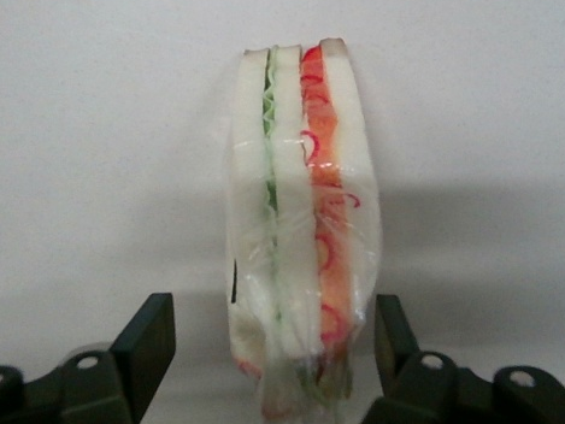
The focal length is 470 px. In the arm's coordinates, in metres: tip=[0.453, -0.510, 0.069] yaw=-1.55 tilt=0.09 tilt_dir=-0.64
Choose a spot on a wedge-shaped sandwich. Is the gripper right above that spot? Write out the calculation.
Wedge-shaped sandwich: at (302, 228)
Spot straight below the gripper: (277, 311)
Gap right in the picture: about 0.008 m
Gap up in the picture: about 0.035 m
Picture right, in the arm's axes = (cos(yaw), sin(yaw)) = (cos(-1.55), sin(-1.55)) = (0.021, -1.000)
Picture up, in the arm's axes = (-sin(yaw), cos(yaw)) = (1.000, 0.021)
Move = gap right * picture right + gap up * picture up = 0.008 * (0.021, -1.000) + 0.035 * (1.000, 0.021) = (0.035, -0.007) m
Goal = tip + move = (0.453, -0.510) + (0.035, -0.007) = (0.488, -0.517) m
Distance to move = sqrt(0.035^2 + (-0.007)^2) = 0.036 m
Lined up (within 0.02 m)? 0.036 >= 0.02, so no
